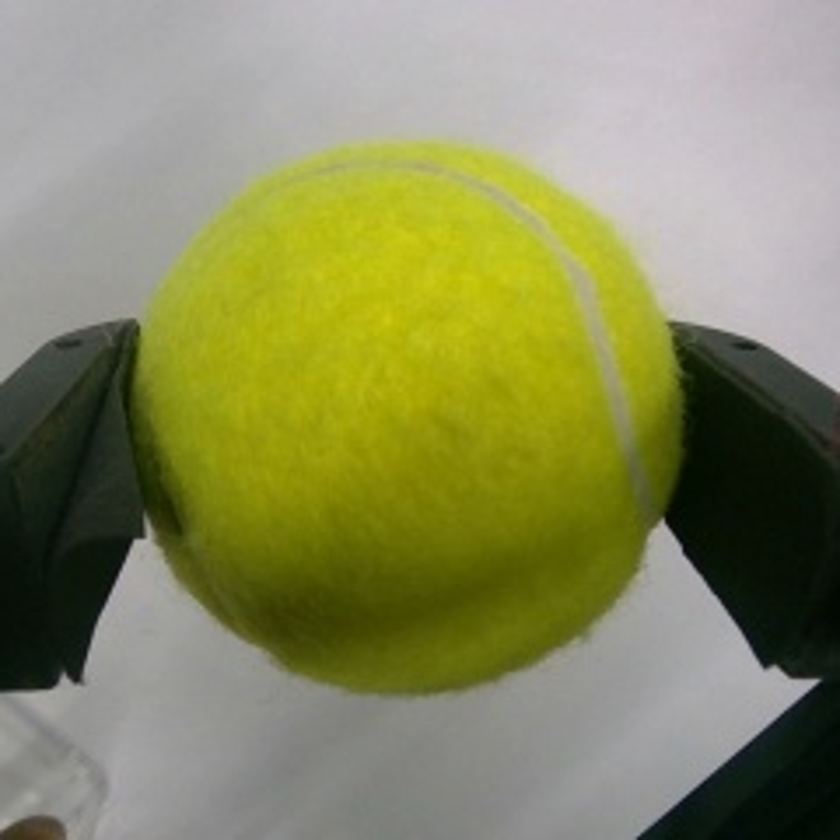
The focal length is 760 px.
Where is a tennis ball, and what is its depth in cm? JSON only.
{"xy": [407, 404], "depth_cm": 7.9}
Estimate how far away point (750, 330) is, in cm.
19.9
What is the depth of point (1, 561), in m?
0.07
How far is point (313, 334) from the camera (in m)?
0.08
